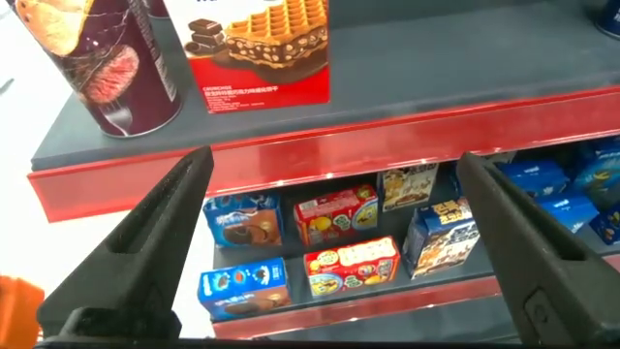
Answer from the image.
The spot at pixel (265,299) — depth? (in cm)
48.4 centimetres.
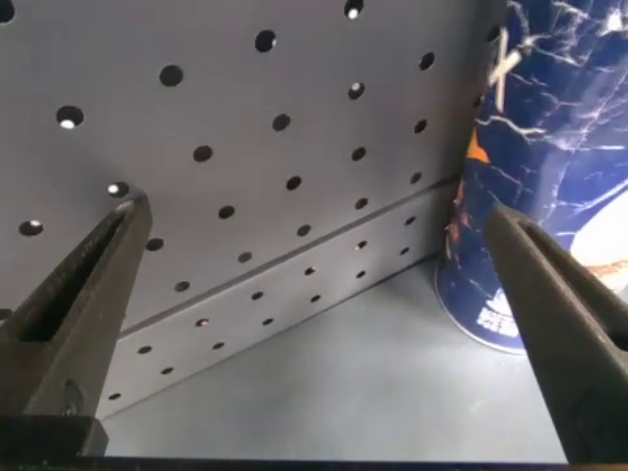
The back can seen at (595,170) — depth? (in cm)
13.1 centimetres.
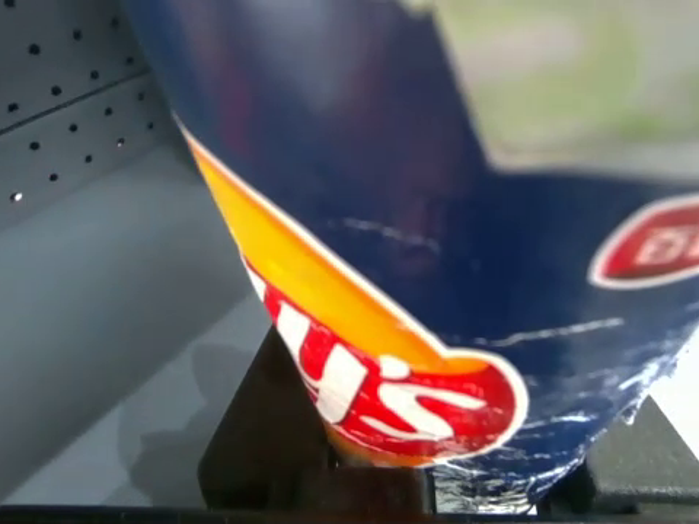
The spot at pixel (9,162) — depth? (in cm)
29.6 centimetres.
